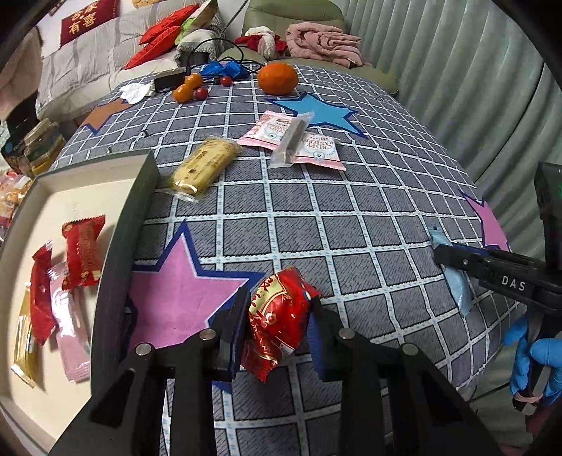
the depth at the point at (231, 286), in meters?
The point at (231, 286) sits about 0.146 m away.
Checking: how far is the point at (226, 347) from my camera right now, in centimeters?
The depth is 7.3 cm.
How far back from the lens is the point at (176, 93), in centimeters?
Looks like 27.1 cm.
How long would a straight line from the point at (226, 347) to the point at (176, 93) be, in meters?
The distance is about 0.376 m.
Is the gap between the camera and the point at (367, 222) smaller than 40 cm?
Yes
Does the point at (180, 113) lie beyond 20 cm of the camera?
Yes
